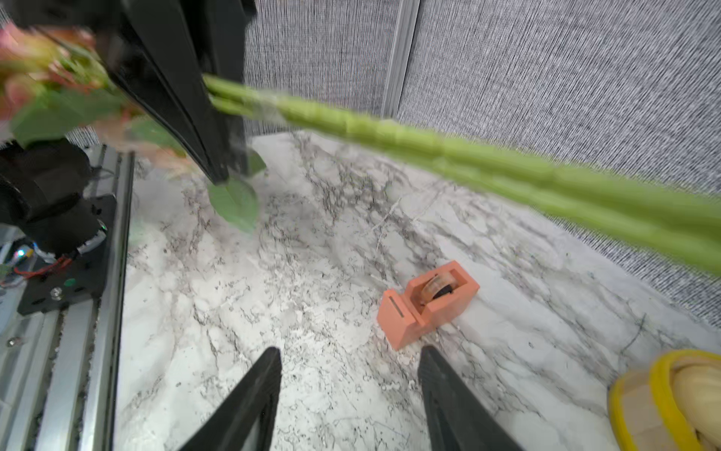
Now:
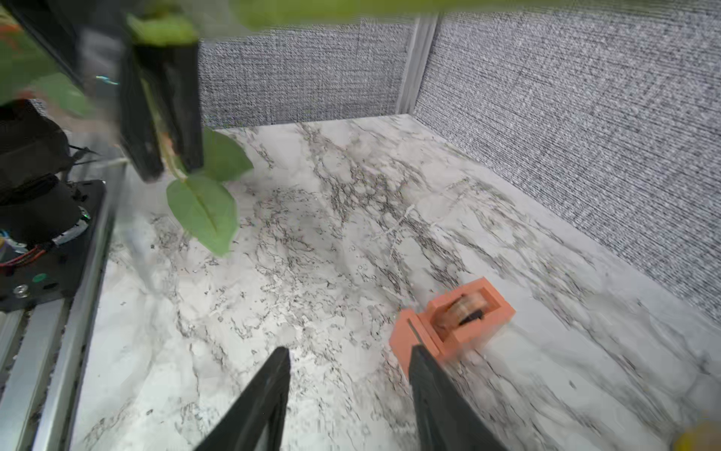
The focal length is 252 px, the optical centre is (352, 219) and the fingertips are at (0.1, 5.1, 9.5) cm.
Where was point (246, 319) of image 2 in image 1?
[253, 307]
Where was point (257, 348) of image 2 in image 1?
[264, 330]
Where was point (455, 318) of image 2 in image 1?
[429, 294]
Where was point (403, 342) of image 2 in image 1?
[388, 318]
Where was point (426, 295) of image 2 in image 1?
[408, 279]
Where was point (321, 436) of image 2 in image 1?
[322, 395]
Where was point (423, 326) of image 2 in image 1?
[404, 302]
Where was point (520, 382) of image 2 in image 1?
[487, 345]
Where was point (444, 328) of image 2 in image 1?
[422, 304]
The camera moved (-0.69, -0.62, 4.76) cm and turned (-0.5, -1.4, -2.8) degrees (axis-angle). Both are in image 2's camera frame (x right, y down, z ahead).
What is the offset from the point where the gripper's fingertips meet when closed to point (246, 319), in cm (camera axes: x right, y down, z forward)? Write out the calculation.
Match in image 1: (253, 307)
Lens distortion: small
Without the rotation = (253, 307) rotated by (0.5, 1.4, 2.8) degrees = (256, 299)
Shift in y = 299 - 319 = -20 px
Pixels from centre = 299 - 219 = 80 px
Depth = (focal length * move down - pixels from centre * move ahead) / shift = (252 * (-0.62) - 80 * 4.76) / (-20) = (-156.24 - 380.8) / (-20) = -537.04 / (-20) = 26.9 cm
Right of the camera: about -11.2 cm
Down from the camera: about 9.9 cm
From the fingertips = (right, down, depth) - fingertips = (-11.2, 9.9, 26.9) - (0.1, 5.1, 9.5) = (-11.3, 4.8, 17.4) cm
Between the fingers? no
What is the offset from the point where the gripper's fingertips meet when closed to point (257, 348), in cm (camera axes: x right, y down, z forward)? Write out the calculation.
Match in image 1: (264, 330)
Lens distortion: small
Without the rotation = (264, 330) rotated by (0.5, 1.4, 2.8) degrees = (266, 322)
Shift in y = 322 - 348 = -26 px
Pixels from centre = 322 - 219 = 103 px
Depth = (focal length * move down - pixels from centre * move ahead) / shift = (252 * (-0.62) - 103 * 4.76) / (-26) = (-156.24 - 490.28) / (-26) = -646.52 / (-26) = 24.9 cm
Right of the camera: about -9.4 cm
Down from the camera: about 11.9 cm
From the fingertips = (right, down, depth) - fingertips = (-9.4, 11.9, 24.9) - (0.1, 5.1, 9.5) = (-9.5, 6.8, 15.4) cm
Between the fingers? no
